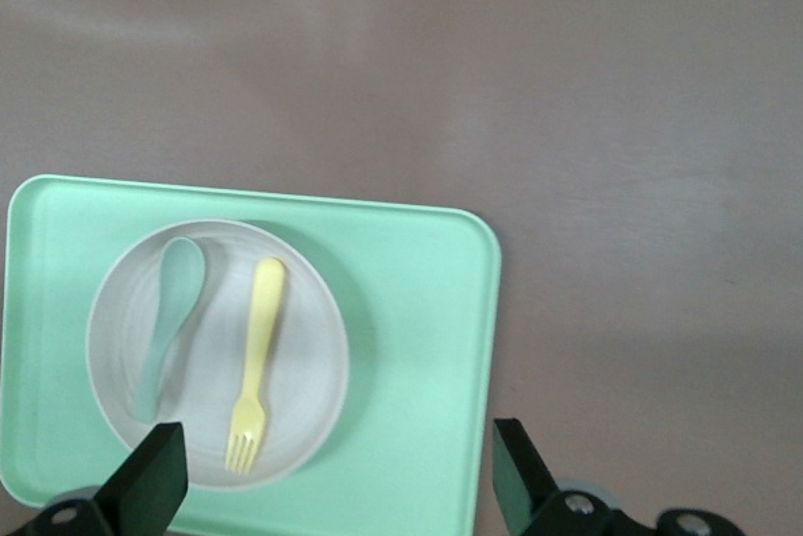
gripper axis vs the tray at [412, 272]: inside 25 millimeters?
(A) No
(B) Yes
A
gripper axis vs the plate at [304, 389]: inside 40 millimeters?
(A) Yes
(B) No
B
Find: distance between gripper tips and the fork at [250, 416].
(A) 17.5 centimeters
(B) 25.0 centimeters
B
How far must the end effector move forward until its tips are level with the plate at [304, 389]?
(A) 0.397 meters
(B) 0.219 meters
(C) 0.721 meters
B
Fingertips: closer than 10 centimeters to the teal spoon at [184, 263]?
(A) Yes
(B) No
B
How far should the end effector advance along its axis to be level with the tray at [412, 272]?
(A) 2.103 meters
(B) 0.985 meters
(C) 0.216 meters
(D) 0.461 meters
C
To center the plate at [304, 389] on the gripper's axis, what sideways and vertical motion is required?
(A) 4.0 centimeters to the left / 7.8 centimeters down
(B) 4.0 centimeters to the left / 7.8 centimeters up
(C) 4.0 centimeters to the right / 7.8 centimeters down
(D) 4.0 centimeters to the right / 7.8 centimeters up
A
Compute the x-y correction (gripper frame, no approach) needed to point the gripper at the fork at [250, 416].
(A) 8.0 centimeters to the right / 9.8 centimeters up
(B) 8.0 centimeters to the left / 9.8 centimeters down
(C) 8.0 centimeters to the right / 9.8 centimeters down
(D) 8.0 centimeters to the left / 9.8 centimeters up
B
